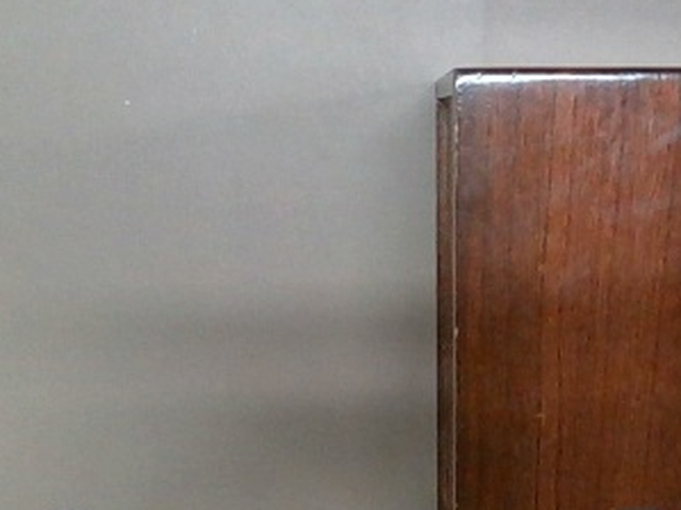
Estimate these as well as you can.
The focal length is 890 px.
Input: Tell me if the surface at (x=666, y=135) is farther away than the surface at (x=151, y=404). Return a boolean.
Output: False
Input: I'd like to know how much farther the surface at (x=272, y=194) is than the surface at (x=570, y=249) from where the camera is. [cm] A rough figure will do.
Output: 21 centimetres
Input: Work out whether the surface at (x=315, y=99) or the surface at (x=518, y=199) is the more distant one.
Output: The surface at (x=315, y=99)
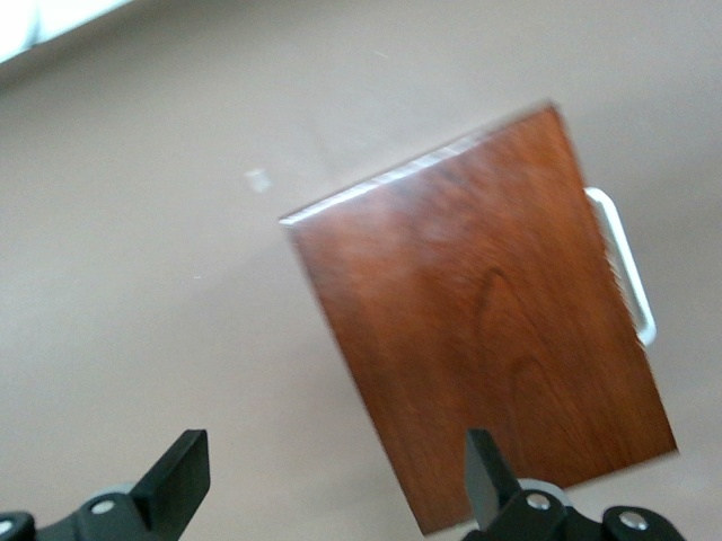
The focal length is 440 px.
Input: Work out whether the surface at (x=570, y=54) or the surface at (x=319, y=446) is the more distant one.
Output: The surface at (x=319, y=446)
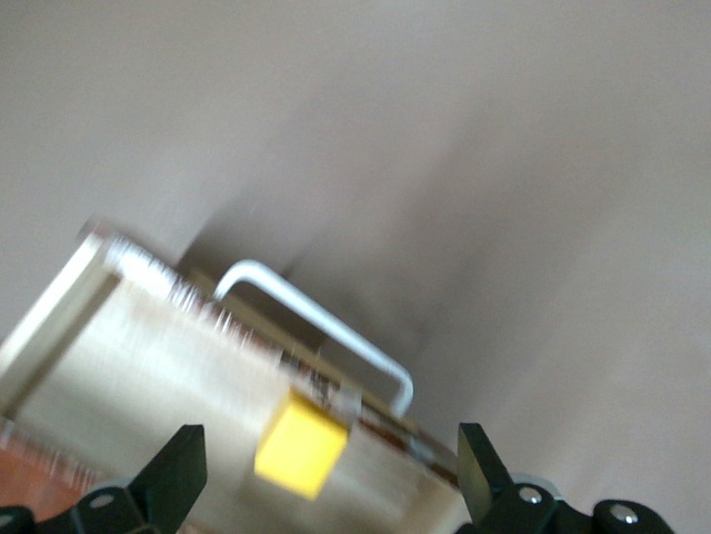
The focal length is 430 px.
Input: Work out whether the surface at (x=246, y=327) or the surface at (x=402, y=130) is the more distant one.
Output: The surface at (x=402, y=130)
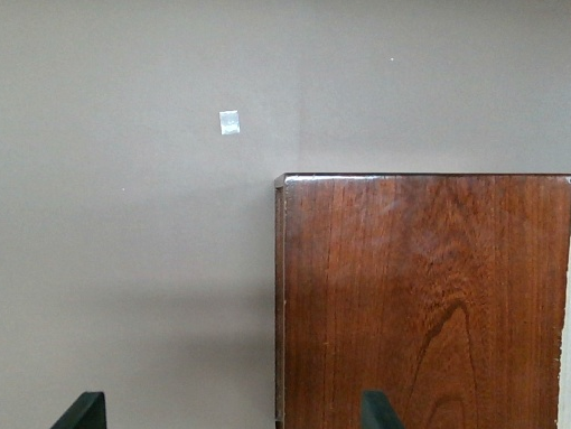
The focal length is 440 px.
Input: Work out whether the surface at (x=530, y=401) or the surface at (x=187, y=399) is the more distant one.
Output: The surface at (x=187, y=399)
